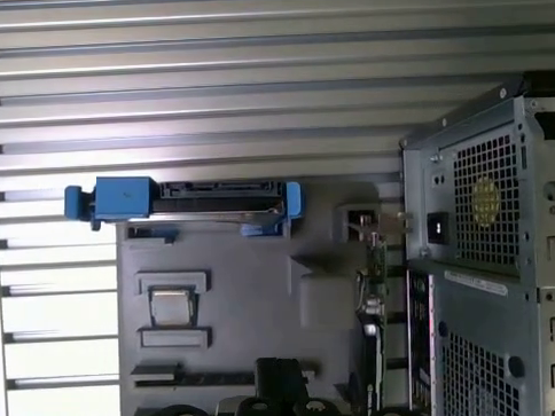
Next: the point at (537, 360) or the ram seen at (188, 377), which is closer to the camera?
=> point at (537, 360)
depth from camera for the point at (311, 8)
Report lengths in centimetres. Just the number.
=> 39.2
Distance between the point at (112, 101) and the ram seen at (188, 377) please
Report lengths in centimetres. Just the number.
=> 23.7
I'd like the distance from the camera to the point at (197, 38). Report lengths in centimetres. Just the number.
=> 38.3
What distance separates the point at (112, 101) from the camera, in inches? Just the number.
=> 14.8
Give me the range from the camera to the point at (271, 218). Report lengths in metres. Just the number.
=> 0.250
